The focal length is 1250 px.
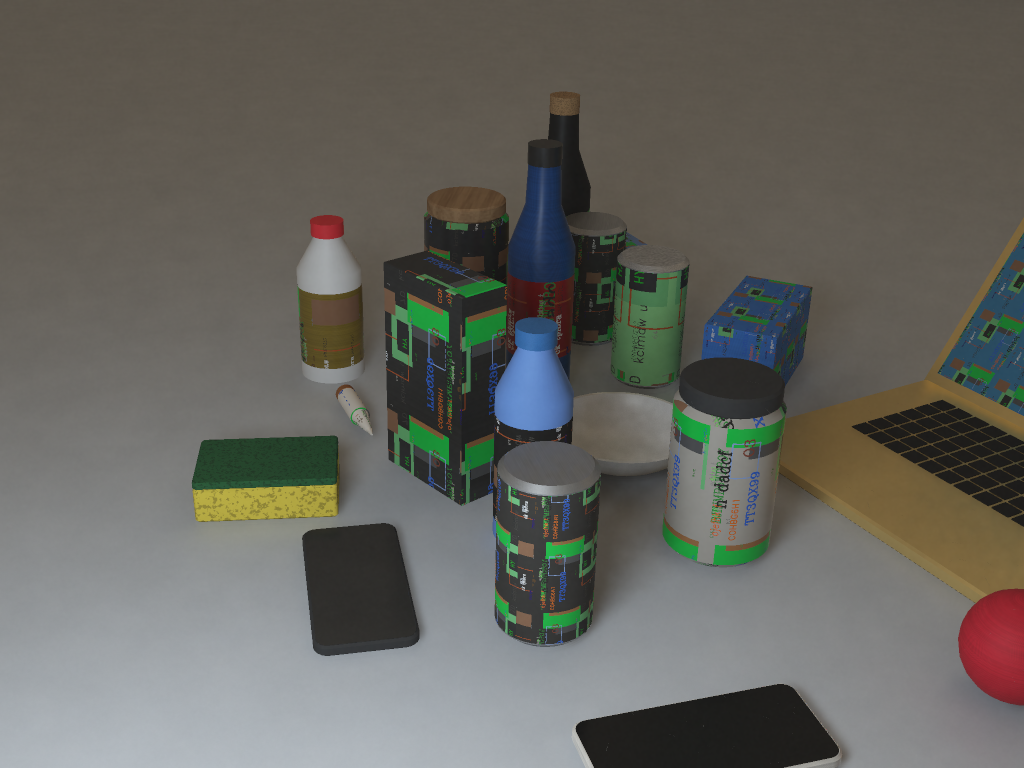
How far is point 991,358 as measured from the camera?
1.13 m

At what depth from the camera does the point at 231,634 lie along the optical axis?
0.82 metres

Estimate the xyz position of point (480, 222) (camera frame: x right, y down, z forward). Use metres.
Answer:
(-0.031, -0.158, 1.217)

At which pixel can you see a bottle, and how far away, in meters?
(542, 253), 1.084 meters

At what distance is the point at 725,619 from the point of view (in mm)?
849

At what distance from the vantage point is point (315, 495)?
944mm

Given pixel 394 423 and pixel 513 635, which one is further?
pixel 394 423

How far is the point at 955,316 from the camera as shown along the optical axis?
1.35 metres

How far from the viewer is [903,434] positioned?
107.0 centimetres

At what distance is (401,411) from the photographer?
3.284 feet

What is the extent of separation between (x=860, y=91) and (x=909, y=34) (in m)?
0.68

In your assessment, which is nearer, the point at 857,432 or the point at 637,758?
the point at 637,758

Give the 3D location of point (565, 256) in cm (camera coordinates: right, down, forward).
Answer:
(4.7, -11.2, 109.2)

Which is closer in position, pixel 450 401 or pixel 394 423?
pixel 450 401

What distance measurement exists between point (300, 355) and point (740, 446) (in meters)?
0.52

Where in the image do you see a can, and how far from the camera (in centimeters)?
[649, 316], 113.4 centimeters

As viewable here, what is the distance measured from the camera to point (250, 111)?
210.7 centimetres

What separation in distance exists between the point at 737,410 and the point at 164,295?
0.74 meters

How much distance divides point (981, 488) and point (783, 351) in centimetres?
22.2
